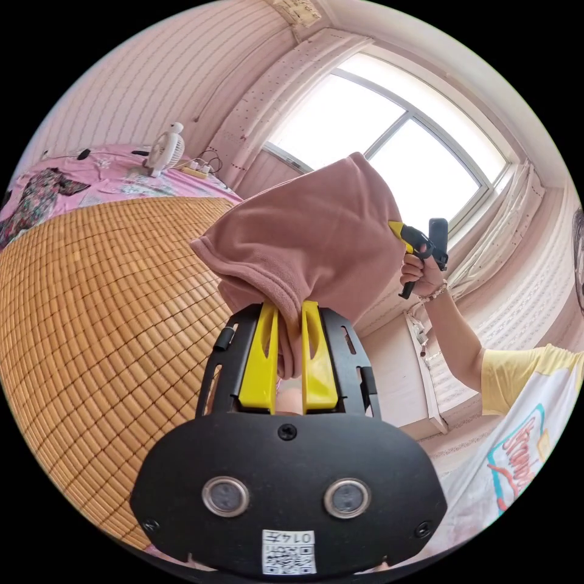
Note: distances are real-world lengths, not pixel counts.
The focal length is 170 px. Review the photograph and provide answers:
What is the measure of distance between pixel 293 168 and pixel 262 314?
7.041 feet

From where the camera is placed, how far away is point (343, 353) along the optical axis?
81 millimetres

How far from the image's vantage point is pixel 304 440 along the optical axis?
0.140 feet

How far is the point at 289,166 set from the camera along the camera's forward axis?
1654 millimetres

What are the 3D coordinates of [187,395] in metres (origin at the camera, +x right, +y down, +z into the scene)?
(-0.221, 0.202, 0.276)

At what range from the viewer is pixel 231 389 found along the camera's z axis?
62mm

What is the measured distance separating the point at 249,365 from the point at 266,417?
0.03 m

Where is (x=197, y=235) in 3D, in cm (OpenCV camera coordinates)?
(-40.5, -25.7, 61.5)

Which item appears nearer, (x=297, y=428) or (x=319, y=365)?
(x=297, y=428)

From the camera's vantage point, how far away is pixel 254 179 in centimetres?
184.8

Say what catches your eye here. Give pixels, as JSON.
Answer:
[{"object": "pink hoodie", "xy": [310, 237]}]

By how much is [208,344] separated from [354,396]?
1.331 feet

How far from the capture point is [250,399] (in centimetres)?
6.0

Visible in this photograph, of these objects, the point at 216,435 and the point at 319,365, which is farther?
the point at 319,365

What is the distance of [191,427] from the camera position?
42 mm

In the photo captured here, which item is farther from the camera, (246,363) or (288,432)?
(246,363)

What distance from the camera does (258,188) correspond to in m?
1.87

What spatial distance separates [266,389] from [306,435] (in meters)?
0.03
